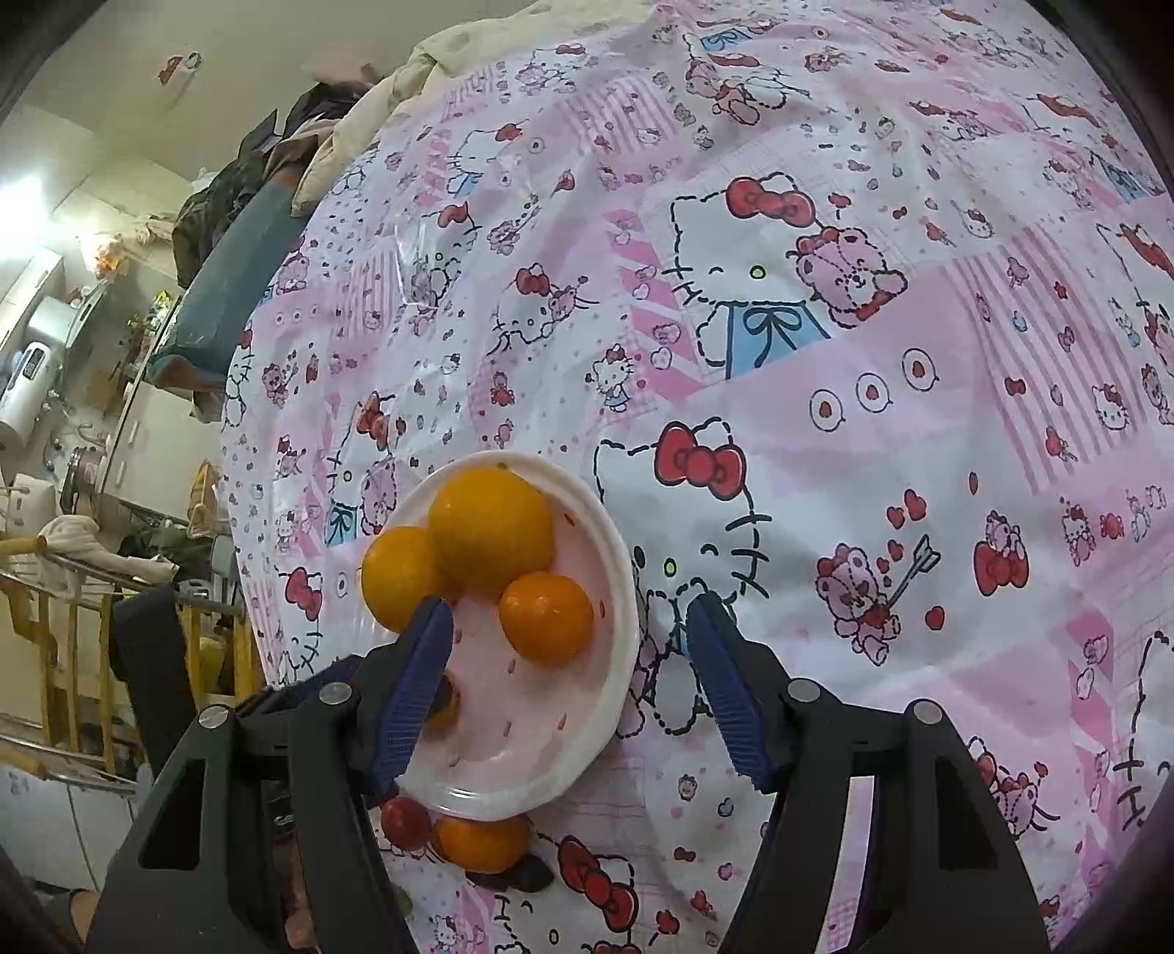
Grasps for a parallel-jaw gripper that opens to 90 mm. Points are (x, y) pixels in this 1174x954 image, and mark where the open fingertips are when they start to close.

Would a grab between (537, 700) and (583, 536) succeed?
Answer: Yes

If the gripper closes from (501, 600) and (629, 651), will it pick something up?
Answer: No

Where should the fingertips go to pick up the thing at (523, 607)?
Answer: [[503, 673], [617, 547]]

